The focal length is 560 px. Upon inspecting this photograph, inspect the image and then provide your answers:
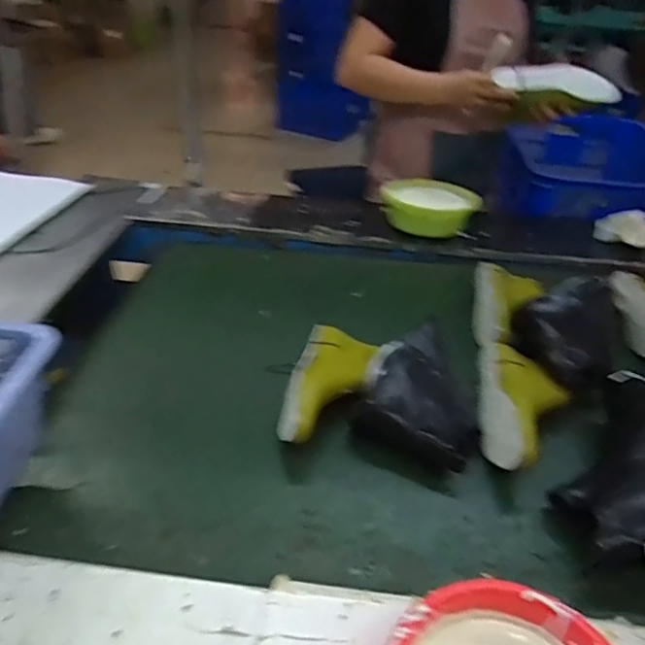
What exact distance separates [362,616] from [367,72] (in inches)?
41.27

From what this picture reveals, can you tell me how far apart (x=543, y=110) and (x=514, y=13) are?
0.711ft

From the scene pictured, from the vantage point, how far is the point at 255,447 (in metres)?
0.717

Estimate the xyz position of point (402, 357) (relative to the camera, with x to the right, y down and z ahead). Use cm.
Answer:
(11.1, 4.9, 76.7)

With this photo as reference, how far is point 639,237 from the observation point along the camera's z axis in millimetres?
1111

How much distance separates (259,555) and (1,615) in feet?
0.785

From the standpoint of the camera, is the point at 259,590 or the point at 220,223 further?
the point at 220,223

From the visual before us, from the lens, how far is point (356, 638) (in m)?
0.482

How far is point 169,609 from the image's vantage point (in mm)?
500

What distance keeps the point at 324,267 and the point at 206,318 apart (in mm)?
241

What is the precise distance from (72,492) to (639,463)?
65.3cm

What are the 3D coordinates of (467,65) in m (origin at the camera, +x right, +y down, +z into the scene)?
(0.282, -0.499, 1.079)

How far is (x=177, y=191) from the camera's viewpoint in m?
1.295

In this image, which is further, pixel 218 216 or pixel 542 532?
pixel 218 216

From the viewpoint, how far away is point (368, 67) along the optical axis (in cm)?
116.6

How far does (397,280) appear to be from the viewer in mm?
1055

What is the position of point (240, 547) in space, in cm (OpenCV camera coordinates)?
(-8.8, 24.2, 59.8)

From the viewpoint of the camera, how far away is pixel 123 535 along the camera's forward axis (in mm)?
594

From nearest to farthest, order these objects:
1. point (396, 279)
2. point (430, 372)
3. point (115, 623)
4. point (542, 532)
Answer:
1. point (115, 623)
2. point (542, 532)
3. point (430, 372)
4. point (396, 279)

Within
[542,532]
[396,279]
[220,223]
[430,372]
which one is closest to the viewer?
[542,532]

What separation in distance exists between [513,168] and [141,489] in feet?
3.471

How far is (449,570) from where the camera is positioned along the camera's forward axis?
1.923 feet

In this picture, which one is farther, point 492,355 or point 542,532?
point 492,355
